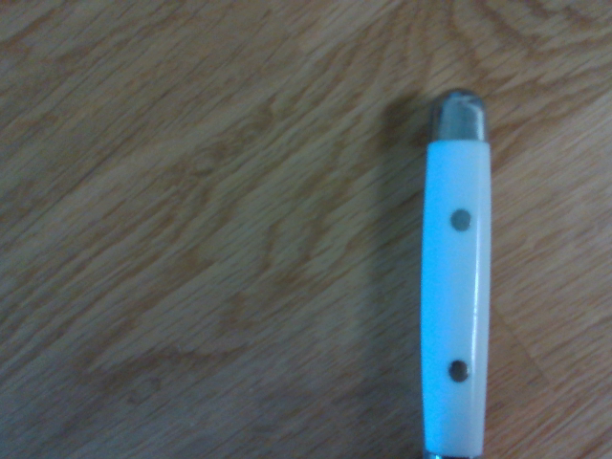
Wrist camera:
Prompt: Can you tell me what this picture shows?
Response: A slim handle with two round rivets and a rounded metal tip lies on a wood-grain surface, with its other end running out of the frame.

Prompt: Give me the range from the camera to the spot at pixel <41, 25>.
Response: 15.2 centimeters.

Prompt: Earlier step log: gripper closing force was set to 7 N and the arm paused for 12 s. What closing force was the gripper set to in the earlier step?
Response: The gripper closing force was set to 7 N.

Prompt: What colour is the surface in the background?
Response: The surface is brown.

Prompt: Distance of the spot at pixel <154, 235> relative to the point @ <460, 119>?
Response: 8.1 centimeters.

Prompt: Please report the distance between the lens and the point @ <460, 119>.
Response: 13.6 centimeters.

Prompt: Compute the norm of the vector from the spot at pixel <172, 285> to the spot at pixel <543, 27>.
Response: 11.7 centimeters.

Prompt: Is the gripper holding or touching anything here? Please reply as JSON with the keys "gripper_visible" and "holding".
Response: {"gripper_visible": false, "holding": null}

